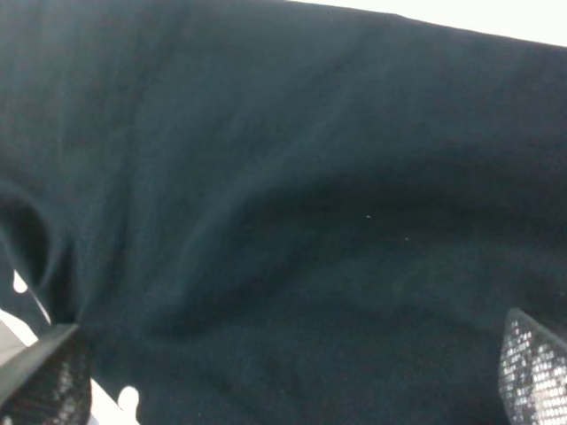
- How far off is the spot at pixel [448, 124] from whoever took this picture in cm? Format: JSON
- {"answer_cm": 20.3}
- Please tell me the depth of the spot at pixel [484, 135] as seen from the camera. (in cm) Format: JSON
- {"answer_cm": 19.8}
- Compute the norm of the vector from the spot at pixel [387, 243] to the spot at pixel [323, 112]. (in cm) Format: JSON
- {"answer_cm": 6.1}
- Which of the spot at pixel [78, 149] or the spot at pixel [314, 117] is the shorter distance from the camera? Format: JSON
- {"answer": "spot at pixel [314, 117]"}
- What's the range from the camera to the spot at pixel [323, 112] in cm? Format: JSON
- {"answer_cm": 22.9}
